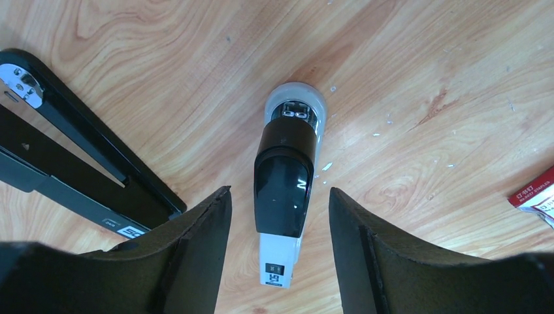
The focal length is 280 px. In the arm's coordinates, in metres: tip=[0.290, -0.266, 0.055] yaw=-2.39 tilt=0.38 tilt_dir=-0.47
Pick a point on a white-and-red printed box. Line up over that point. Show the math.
White-and-red printed box: pixel (532, 199)
Where the gripper would land: (279, 192)
Gap right in the picture ≈ 0.155 m
Gap up in the picture ≈ -0.017 m
Picture right, in the arm's axes = (cos(yaw), sin(yaw)) = (cos(-2.39), sin(-2.39)) = (-0.731, -0.683)
Picture up, in the arm's axes = (-sin(yaw), cos(yaw)) = (0.683, -0.731)
Move = gap right · picture right + gap up · picture up = 0.155 · (-0.731, -0.683) + (-0.017) · (0.683, -0.731) = (-0.125, -0.093) m
New position = tip + move = (0.290, -0.266) + (-0.125, -0.093) = (0.165, -0.359) m
Length of the move = √((-0.125)² + (-0.093)²) = 0.156 m
Lined up already (within 0.02 m)? 0.156 ≥ 0.02, so no
